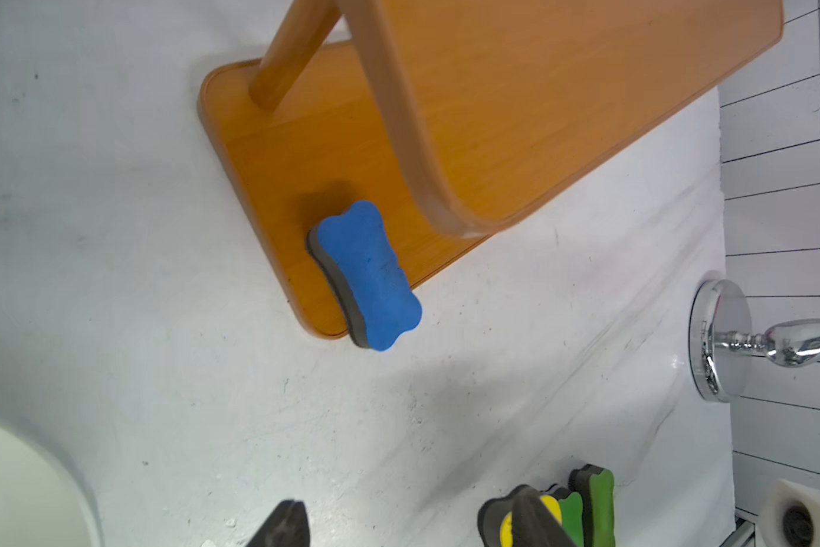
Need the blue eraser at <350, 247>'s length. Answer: 6.8cm.
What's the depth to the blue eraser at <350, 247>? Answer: 20.0cm.
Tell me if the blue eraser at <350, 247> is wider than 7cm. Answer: No.
